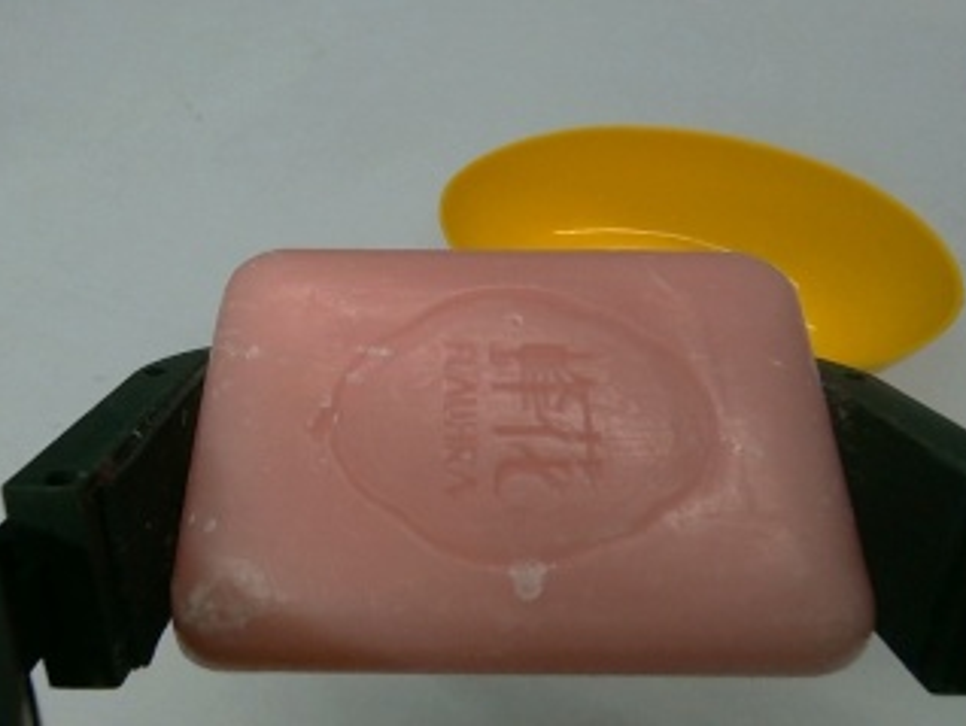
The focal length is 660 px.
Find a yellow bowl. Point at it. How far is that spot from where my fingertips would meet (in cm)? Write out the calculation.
Where the fingertips would meet: pixel (491, 411), depth ~ 11.2 cm
Yellow bowl: pixel (770, 226), depth ~ 18.4 cm
Forward = object depth - fingertip depth = 18.4 - 11.2 = 7.2 cm
Right of the fingertips ~ 8.4 cm
Down from the fingertips ~ -4.7 cm
Total distance = sqrt(forward**2 + right**2 + down**2) = sqrt(7.2**2 + 8.4**2 + (-4.7)**2) = 12.0 cm
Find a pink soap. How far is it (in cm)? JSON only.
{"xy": [520, 454], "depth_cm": 7.5}
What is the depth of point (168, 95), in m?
0.347
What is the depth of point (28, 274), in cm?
29.2
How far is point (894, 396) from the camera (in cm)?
8.2
